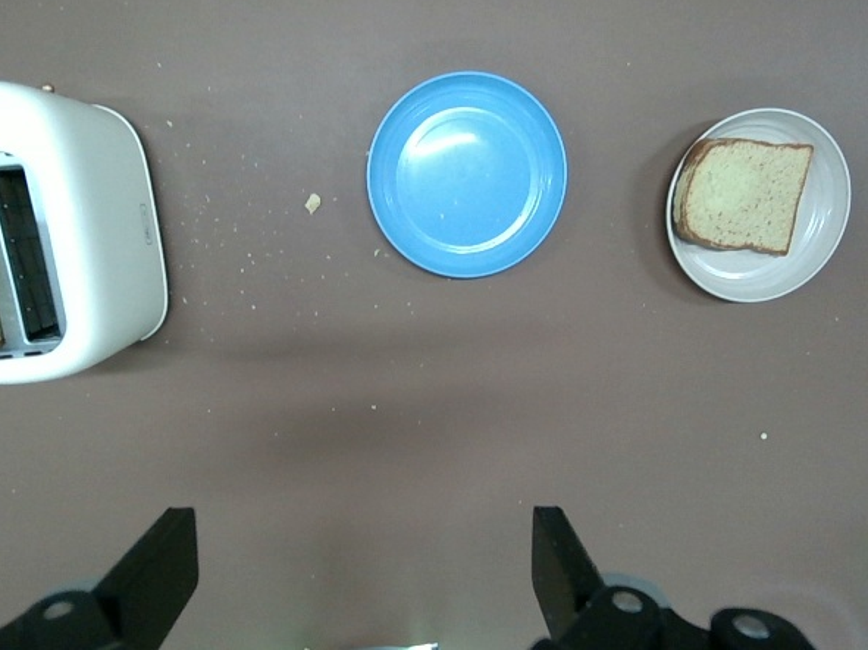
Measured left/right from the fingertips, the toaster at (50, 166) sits 242 mm to the left.
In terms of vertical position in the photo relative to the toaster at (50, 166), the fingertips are further down.
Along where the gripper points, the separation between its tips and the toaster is 252 mm.
